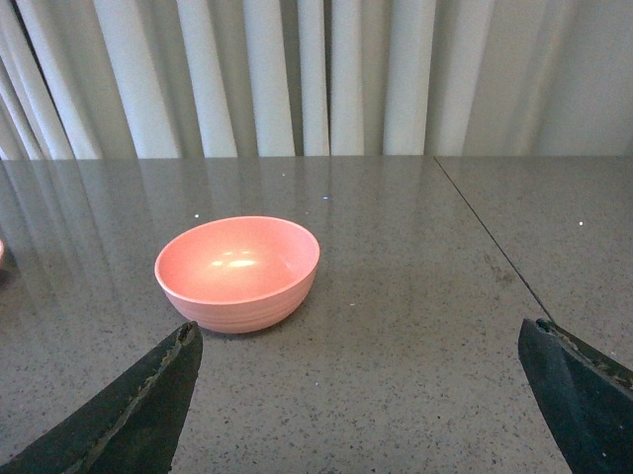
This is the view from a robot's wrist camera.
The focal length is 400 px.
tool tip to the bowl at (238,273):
31 cm
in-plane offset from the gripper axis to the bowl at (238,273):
left by 9 cm / down by 15 cm
